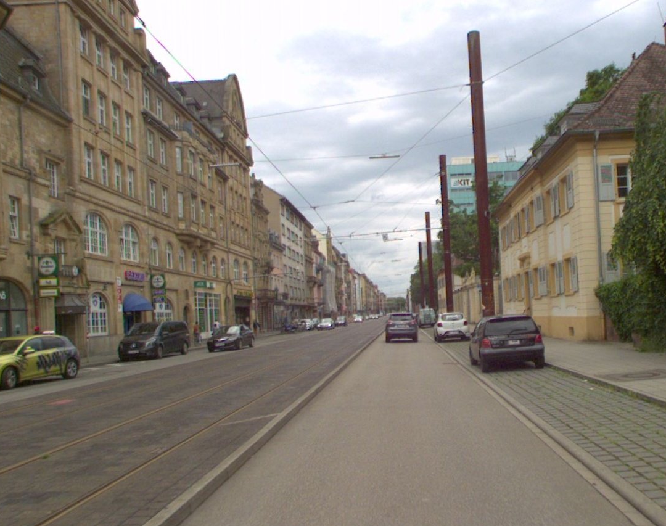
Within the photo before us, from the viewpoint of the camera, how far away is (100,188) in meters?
35.5

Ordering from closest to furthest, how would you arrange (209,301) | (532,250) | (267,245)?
(532,250) < (209,301) < (267,245)

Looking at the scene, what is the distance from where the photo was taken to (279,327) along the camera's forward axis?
78902 mm

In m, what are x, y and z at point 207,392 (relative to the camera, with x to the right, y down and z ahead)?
(-2.47, 2.60, 12.18)

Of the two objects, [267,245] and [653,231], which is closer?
[653,231]

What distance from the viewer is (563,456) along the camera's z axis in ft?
19.3

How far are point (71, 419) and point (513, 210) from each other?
2767 cm

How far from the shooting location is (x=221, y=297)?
56500mm

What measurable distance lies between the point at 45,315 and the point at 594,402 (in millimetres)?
26381

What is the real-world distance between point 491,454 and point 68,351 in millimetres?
16636

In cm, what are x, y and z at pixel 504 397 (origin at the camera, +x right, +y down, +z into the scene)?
(310, 237, 1026)

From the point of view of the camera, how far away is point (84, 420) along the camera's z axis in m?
9.20

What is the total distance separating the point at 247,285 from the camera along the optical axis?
6562 centimetres

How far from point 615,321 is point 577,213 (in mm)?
4306

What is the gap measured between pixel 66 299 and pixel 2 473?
2582 centimetres

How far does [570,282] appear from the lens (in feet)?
76.6

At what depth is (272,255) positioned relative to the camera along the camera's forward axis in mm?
79755

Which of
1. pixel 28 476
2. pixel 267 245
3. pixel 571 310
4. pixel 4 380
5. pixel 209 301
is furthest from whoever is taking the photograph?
pixel 267 245

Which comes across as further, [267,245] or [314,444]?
[267,245]

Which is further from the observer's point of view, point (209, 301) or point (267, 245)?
point (267, 245)

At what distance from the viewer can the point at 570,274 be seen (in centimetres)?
2338

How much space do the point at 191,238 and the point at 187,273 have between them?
8.90 feet

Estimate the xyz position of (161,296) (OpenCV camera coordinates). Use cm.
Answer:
(-1096, 230, 4038)
